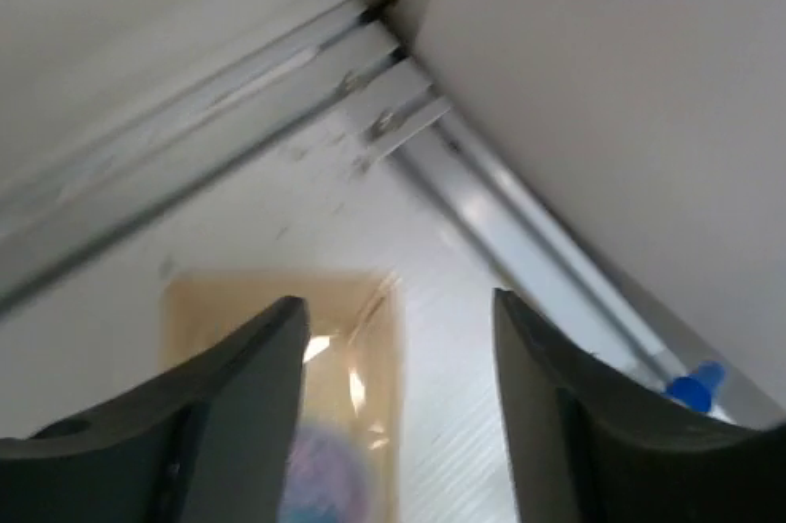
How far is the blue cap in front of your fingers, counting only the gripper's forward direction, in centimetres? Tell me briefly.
Roughly 5.8 cm ahead of the tips.
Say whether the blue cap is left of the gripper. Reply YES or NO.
NO
